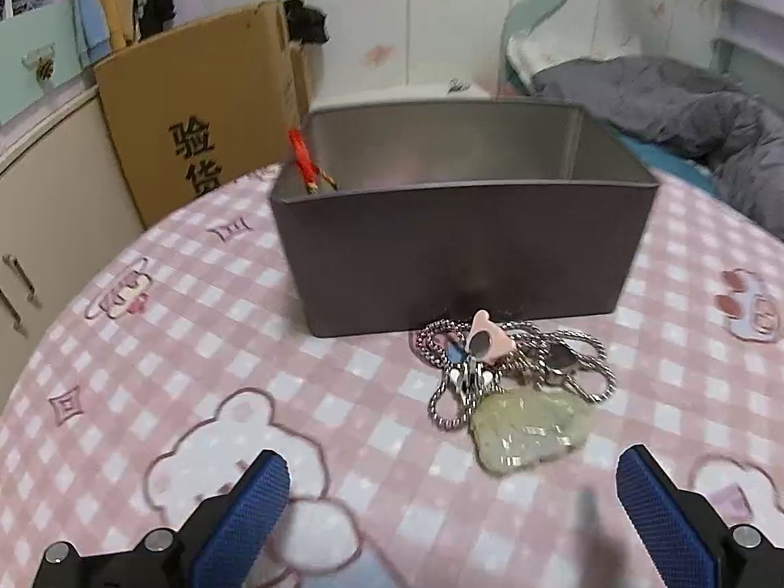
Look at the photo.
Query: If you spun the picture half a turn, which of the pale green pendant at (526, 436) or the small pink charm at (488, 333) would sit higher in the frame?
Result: The pale green pendant
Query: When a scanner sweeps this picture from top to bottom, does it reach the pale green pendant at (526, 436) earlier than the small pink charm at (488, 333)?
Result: No
